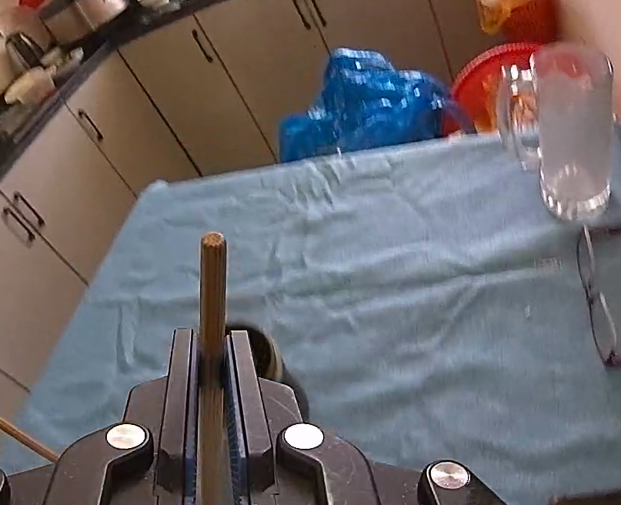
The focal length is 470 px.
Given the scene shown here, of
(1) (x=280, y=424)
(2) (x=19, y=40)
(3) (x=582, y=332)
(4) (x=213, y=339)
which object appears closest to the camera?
(1) (x=280, y=424)

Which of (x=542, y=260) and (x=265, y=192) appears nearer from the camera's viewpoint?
(x=542, y=260)

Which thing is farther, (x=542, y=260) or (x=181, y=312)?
(x=181, y=312)

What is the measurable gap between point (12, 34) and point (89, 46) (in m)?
0.412

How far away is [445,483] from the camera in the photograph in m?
0.073

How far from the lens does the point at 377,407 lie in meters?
0.384

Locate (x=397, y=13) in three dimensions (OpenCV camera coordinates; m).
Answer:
(0.290, -0.694, 1.270)

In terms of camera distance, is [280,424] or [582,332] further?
[582,332]

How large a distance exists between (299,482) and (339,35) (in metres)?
1.470

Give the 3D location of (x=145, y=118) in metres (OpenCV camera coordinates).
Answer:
(-0.602, -0.498, 1.632)

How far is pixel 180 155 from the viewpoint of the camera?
6.004 ft

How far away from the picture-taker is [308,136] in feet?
2.951

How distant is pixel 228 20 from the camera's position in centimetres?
137.0

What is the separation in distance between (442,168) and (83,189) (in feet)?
3.842

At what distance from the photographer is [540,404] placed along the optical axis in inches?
13.08

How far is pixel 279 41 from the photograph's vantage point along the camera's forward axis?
4.613 feet

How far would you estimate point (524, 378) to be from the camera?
35.2 cm

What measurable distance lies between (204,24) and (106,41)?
385 millimetres

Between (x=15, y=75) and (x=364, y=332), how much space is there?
6.095 feet

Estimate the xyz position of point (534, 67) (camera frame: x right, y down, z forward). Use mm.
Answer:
(208, -155, 365)

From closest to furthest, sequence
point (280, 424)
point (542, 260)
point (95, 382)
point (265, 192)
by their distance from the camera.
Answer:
1. point (280, 424)
2. point (542, 260)
3. point (95, 382)
4. point (265, 192)

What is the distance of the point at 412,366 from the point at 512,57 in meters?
0.696

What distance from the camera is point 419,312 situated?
0.429 metres
